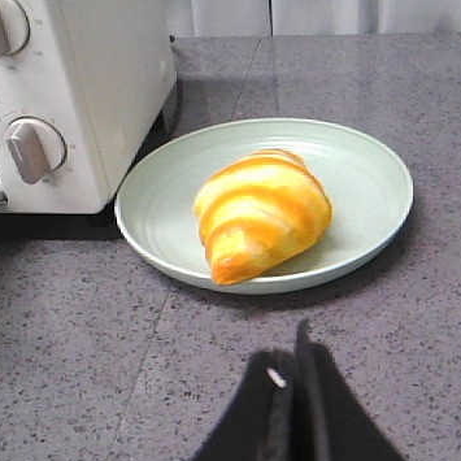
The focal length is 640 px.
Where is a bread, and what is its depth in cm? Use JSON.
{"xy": [261, 208], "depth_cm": 35.3}
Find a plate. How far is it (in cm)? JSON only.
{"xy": [365, 179], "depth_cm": 45.3}
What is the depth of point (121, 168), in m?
0.429
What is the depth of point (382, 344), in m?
0.341
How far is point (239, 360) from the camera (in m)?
0.339
